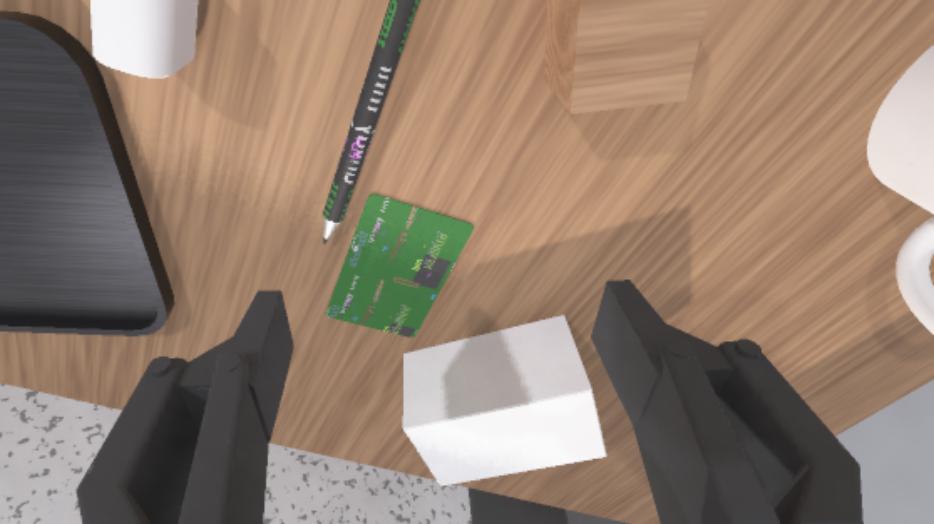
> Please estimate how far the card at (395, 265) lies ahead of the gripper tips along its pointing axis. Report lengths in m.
Approx. 0.09 m
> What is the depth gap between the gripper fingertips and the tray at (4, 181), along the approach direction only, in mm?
Approx. 95 mm
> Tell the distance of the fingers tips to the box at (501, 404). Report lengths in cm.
Approx. 12 cm
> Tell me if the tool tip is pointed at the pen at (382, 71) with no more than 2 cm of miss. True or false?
False
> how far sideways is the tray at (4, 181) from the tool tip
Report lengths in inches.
Left: 7 in
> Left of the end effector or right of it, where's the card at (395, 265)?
Left
